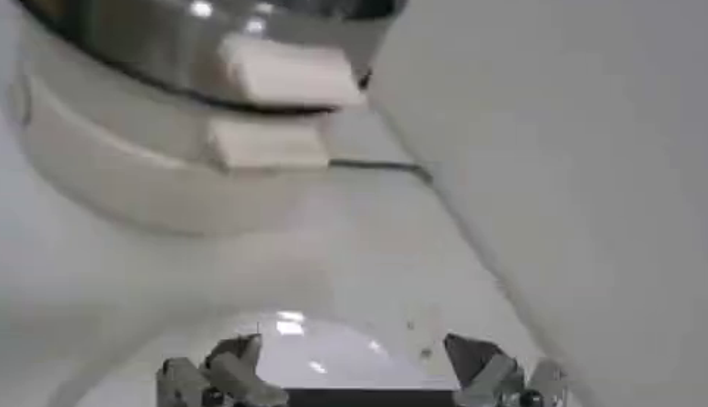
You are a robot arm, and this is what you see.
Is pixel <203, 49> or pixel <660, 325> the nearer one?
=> Should be pixel <203, 49>.
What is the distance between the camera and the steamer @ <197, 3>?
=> It's about 29.0 centimetres away.
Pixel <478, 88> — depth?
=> Depth: 61.8 centimetres.
